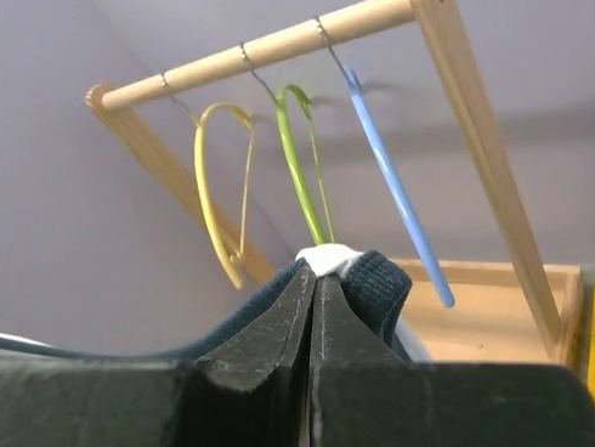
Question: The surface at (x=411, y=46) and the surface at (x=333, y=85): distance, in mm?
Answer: Best guess: 147 millimeters.

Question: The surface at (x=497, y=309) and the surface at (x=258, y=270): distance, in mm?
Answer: Best guess: 442 millimeters.

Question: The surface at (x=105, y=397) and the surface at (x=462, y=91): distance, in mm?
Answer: Best guess: 423 millimeters.

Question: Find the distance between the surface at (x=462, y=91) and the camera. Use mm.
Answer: I'd estimate 405 millimeters.

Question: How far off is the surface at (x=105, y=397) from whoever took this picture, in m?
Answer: 0.03 meters from the camera.

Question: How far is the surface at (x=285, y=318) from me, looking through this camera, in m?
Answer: 0.10 meters or so.

